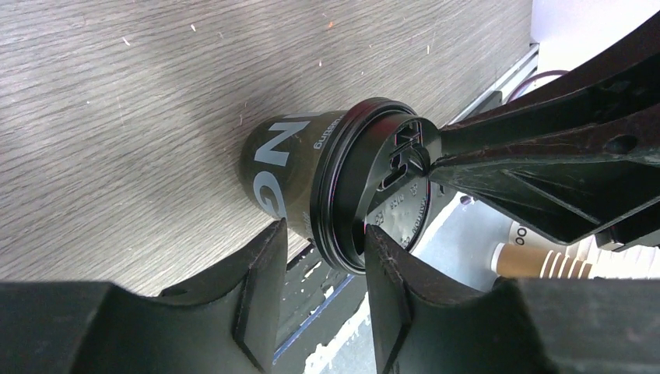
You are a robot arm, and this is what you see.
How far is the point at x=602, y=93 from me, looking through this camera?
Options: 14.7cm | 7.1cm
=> 14.7cm
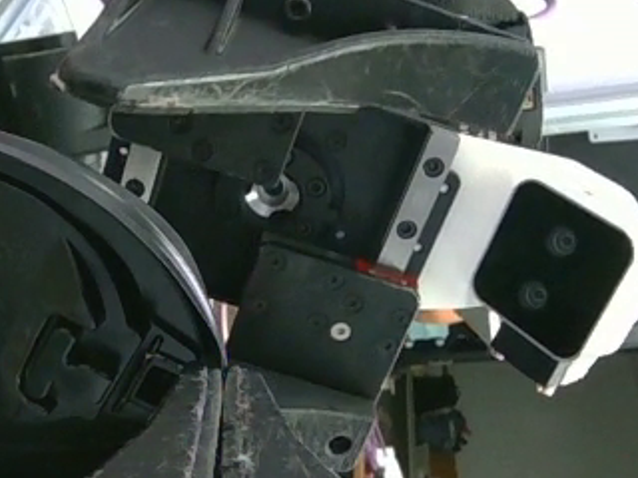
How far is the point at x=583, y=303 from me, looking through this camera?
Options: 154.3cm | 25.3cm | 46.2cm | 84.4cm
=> 25.3cm
